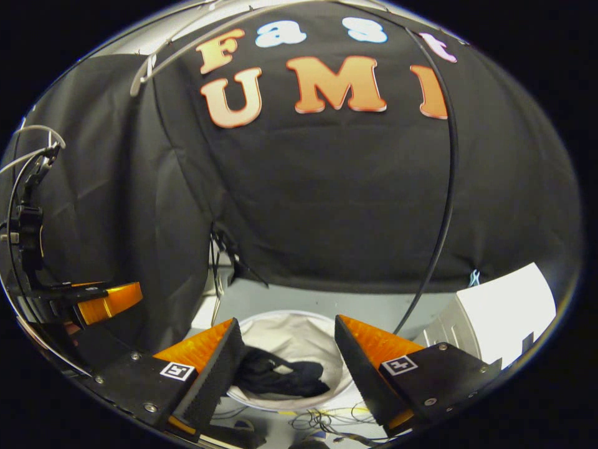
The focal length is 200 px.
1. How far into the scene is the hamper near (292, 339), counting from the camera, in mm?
about 621mm
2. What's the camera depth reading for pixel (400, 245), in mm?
about 895mm
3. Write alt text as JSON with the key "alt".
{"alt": "Fisheye view of gripper jaws in front of a round white container holding dark cloth, with colorful letters on a black backdrop"}
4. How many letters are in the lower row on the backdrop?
There are three letters in the lower row.
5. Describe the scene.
A fisheye camera looks past two black and orange gripper jaws toward a round, pale open container with dark cloth inside. Behind it hangs a black fabric backdrop with colorful letters along the top. Another black and orange device is visible on the left, and a white object is on the right.
